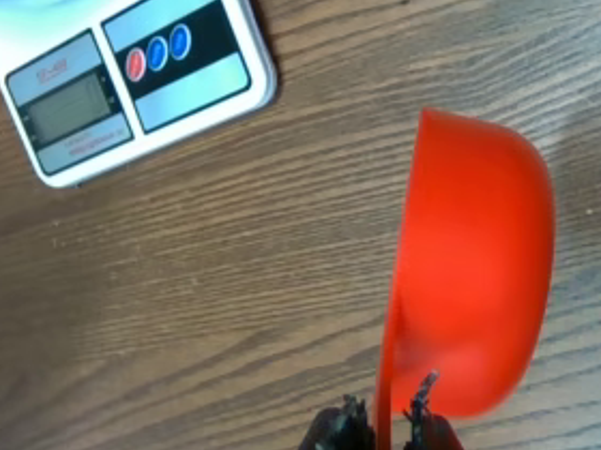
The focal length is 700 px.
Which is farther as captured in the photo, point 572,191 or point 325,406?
point 325,406

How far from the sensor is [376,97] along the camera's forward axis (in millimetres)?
288

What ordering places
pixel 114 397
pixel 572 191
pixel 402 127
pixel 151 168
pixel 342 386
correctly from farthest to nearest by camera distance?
pixel 114 397 > pixel 151 168 > pixel 342 386 > pixel 402 127 > pixel 572 191

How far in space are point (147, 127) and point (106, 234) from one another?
0.075 m

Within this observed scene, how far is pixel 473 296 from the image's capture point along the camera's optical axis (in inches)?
4.52

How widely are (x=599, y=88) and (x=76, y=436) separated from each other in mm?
342

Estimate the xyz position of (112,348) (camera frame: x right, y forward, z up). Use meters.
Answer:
(-0.099, 0.396, -0.066)

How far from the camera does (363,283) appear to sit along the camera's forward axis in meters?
0.305

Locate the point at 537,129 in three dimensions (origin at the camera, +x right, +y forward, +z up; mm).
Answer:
(90, 253, 36)

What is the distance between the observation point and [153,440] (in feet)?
1.278

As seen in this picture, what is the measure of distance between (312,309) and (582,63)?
159 mm

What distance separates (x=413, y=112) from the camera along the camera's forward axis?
28.0 cm

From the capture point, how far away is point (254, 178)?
32.8cm

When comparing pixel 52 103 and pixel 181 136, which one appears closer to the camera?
pixel 181 136

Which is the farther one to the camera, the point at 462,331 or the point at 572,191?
the point at 572,191

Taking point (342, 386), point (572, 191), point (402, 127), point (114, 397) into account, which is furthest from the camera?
point (114, 397)

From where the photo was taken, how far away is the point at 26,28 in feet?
1.180

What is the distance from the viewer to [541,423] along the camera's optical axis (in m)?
0.270

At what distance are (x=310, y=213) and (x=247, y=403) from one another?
104 millimetres

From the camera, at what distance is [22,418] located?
1.467 feet

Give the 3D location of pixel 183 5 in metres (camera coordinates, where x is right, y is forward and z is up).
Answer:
(-0.050, 0.309, 0.096)

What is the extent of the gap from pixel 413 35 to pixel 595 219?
10.3cm

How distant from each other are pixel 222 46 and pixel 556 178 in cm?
15.2
